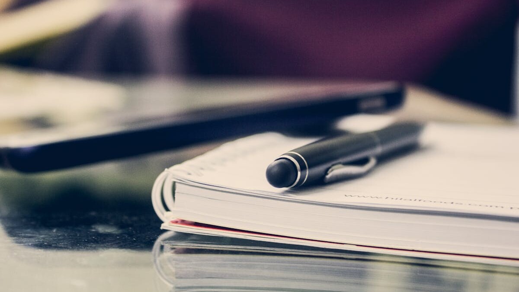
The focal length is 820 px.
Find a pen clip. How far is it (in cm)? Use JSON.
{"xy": [348, 170], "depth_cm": 25.9}
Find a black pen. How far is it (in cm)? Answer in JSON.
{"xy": [339, 156], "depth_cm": 25.8}
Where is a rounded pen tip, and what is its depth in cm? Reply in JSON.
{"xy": [281, 173], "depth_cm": 23.8}
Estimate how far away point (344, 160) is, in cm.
26.2
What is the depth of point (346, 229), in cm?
23.9
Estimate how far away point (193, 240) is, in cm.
25.1
